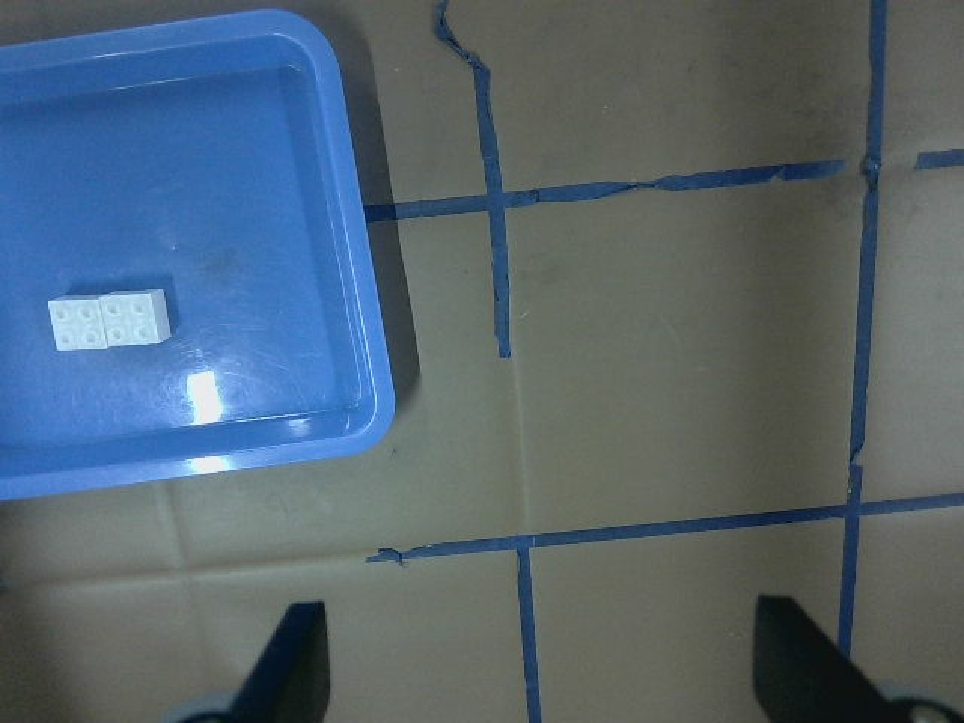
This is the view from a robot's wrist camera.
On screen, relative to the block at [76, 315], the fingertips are lower.
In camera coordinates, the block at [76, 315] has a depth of 43.4 centimetres.
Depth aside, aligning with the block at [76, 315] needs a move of 26.7 centimetres to the left and 5.6 centimetres up.
